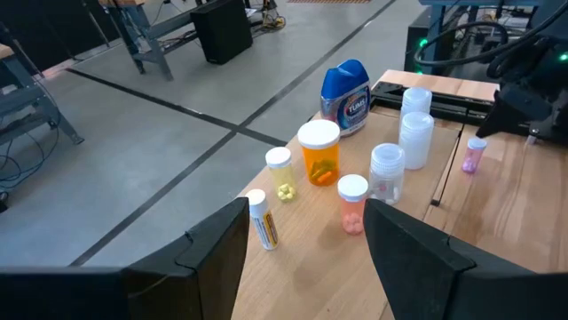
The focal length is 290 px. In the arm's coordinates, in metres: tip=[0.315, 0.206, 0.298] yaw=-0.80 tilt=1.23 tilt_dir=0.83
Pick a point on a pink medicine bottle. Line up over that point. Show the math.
Pink medicine bottle: at (351, 185)
Where the gripper would land: below the image
Gap right in the image ≈ 0.031 m
Gap up in the image ≈ 0.111 m
Image right, in the arm's axes = (cos(yaw), sin(yaw)) = (cos(-0.80), sin(-0.80)) = (0.697, -0.717)
Image up, in the arm's axes = (-sin(yaw), cos(yaw)) = (0.717, 0.697)
Move = gap right × image right + gap up × image up = 0.031 × (0.697, -0.717) + 0.111 × (0.717, 0.697) = (0.101, 0.055) m
Goal = tip + move = (0.315, 0.206) + (0.101, 0.055) = (0.416, 0.261) m
Length of the move = √(0.101² + 0.055²) = 0.115 m
Already lined up (within 0.02 m)? 0.115 ≥ 0.02, so no
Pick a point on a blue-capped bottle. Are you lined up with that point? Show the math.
Blue-capped bottle: at (346, 93)
Where the gripper would land: below the image
Gap right in the image ≈ 0.049 m
Gap up in the image ≈ 0.257 m
Image right, in the arm's axes = (cos(yaw), sin(yaw)) = (cos(-0.80), sin(-0.80)) = (0.697, -0.717)
Image up, in the arm's axes = (-sin(yaw), cos(yaw)) = (0.717, 0.697)
Move = gap right × image right + gap up × image up = 0.049 × (0.697, -0.717) + 0.257 × (0.717, 0.697) = (0.218, 0.144) m
Goal = tip + move = (0.315, 0.206) + (0.218, 0.144) = (0.533, 0.350) m
Length of the move = √(0.218² + 0.144²) = 0.261 m
Lined up (within 0.02 m)? 0.261 ≥ 0.02, so no
